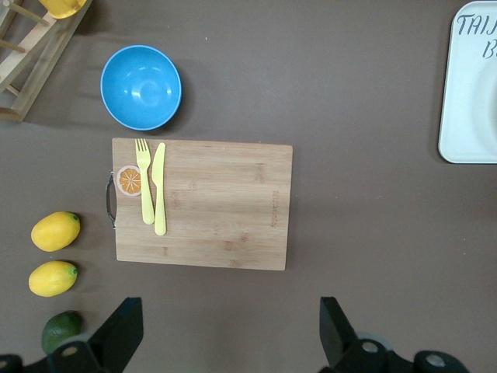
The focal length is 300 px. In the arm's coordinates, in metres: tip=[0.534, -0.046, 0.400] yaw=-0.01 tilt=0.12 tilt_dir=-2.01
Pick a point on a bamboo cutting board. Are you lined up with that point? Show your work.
Bamboo cutting board: pixel (227, 189)
Going straight down, the gripper lands at: (256, 181)
Gap right in the image ≈ -0.053 m
Gap up in the image ≈ -0.015 m
Image right, in the arm's axes = (cos(yaw), sin(yaw)) = (cos(-0.01), sin(-0.01)) = (1.000, -0.010)
Image up, in the arm's axes = (-sin(yaw), cos(yaw)) = (0.010, 1.000)
Move = gap right * image right + gap up * image up = -0.053 * (1.000, -0.010) + (-0.015) * (0.010, 1.000) = (-0.053, -0.014) m
Goal = tip + move = (0.534, -0.046) + (-0.053, -0.014) = (0.481, -0.060) m
Length of the move = sqrt((-0.053)^2 + (-0.014)^2) = 0.055 m
Lined up (within 0.02 m)? 0.055 >= 0.02, so no
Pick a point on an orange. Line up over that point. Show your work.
Orange: pixel (128, 179)
Going straight down, the gripper lands at: (256, 181)
Gap right in the image ≈ -0.232 m
Gap up in the image ≈ 0.009 m
Image right, in the arm's axes = (cos(yaw), sin(yaw)) = (cos(-0.01), sin(-0.01)) = (1.000, -0.010)
Image up, in the arm's axes = (-sin(yaw), cos(yaw)) = (0.010, 1.000)
Move = gap right * image right + gap up * image up = -0.232 * (1.000, -0.010) + 0.009 * (0.010, 1.000) = (-0.232, 0.011) m
Goal = tip + move = (0.534, -0.046) + (-0.232, 0.011) = (0.302, -0.035) m
Length of the move = sqrt((-0.232)^2 + 0.011^2) = 0.232 m
Lined up already (within 0.02 m)? 0.232 >= 0.02, so no
